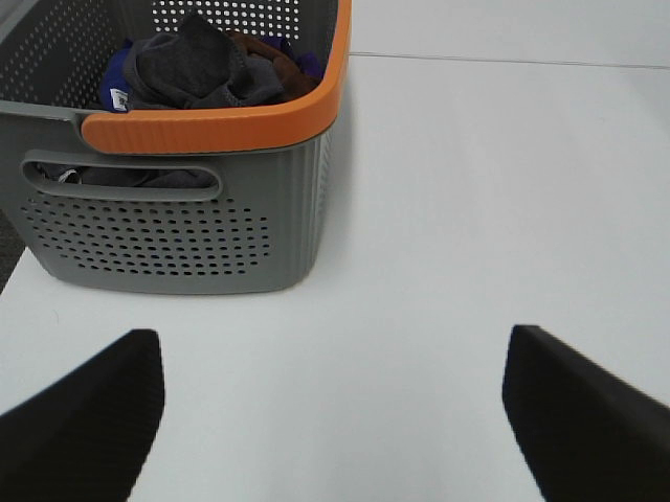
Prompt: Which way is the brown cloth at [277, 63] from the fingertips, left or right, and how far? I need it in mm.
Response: left by 49 mm

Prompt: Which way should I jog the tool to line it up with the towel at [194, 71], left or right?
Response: left

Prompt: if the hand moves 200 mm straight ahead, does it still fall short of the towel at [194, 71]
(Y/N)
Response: Y

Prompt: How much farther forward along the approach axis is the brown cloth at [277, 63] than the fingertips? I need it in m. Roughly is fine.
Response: approx. 0.44 m

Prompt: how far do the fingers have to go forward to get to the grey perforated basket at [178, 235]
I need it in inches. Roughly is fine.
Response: approx. 9 in

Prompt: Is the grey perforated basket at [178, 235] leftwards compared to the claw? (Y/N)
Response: Y

